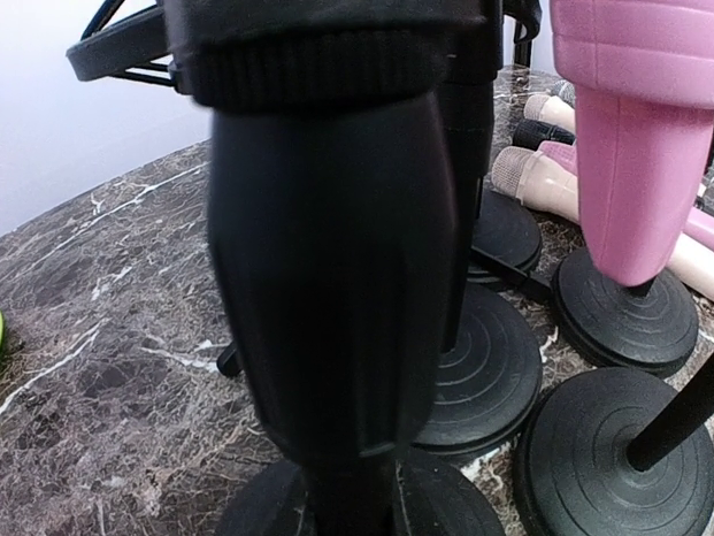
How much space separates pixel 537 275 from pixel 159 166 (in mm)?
437

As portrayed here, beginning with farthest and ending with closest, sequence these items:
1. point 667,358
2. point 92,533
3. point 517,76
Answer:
point 517,76 > point 667,358 > point 92,533

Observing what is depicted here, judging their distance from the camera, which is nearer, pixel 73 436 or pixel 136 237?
pixel 73 436

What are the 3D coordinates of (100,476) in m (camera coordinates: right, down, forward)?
(-0.136, 0.111, 0.158)

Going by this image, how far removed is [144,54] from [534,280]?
23.1cm

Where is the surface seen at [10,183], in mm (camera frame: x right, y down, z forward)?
(-455, -114, 371)

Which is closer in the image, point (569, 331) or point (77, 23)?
point (569, 331)

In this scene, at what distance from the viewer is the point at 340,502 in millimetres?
67

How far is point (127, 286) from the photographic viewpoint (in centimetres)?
27.2

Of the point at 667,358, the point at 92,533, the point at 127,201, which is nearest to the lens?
the point at 92,533

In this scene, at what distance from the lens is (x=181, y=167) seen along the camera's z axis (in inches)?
16.84

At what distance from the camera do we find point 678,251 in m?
0.219

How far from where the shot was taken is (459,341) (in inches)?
7.57

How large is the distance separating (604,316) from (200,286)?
0.265m

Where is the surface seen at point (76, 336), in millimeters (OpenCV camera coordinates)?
(-205, 50, 235)

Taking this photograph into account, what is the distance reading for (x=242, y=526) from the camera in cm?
6.5

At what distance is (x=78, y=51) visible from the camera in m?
0.064

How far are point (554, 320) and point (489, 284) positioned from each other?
0.156 ft

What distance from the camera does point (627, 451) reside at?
13.2 centimetres

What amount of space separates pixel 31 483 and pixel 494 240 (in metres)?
0.331

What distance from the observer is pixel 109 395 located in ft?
0.651

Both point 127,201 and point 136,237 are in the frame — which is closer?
point 136,237

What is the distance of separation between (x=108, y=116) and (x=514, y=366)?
523 millimetres
